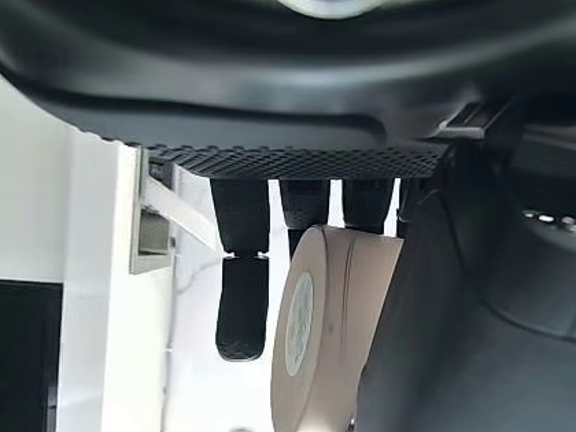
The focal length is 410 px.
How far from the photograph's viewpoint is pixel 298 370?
124mm

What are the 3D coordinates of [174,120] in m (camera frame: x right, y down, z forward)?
(-0.017, -0.015, 0.069)

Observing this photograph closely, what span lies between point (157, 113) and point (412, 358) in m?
0.058

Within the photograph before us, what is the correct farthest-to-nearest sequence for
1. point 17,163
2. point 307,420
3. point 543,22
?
1. point 17,163
2. point 307,420
3. point 543,22

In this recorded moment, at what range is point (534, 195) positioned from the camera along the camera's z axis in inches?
2.16

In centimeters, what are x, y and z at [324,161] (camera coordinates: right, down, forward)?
(0.8, -1.2, 9.5)

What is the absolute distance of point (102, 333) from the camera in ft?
1.350

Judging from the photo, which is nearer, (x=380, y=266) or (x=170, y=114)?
(x=170, y=114)

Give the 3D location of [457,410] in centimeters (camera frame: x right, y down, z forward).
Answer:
(2.8, 3.3, 6.4)

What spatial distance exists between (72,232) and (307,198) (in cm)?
33.4

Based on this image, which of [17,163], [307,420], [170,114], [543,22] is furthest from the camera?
[17,163]

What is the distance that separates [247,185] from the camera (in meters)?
0.141

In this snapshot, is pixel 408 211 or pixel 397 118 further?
pixel 408 211

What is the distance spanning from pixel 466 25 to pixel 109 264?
0.418 m

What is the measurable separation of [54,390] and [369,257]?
44.5cm

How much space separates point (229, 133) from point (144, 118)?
0.042 ft

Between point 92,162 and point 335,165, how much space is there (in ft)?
1.224

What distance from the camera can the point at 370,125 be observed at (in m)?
0.063

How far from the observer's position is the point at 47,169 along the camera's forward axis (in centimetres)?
44.8

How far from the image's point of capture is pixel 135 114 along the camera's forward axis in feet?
0.226

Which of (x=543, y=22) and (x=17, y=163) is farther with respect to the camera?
(x=17, y=163)

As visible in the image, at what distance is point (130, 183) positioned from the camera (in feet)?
1.443

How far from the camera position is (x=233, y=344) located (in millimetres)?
151
